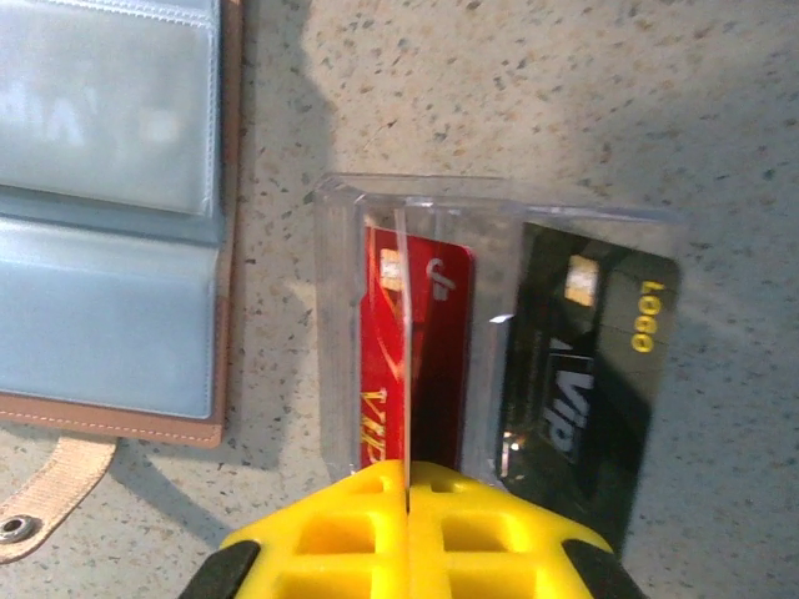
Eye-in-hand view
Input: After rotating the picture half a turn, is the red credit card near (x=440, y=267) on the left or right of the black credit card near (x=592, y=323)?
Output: Right
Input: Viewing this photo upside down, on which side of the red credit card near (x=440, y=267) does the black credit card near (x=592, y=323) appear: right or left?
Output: Left
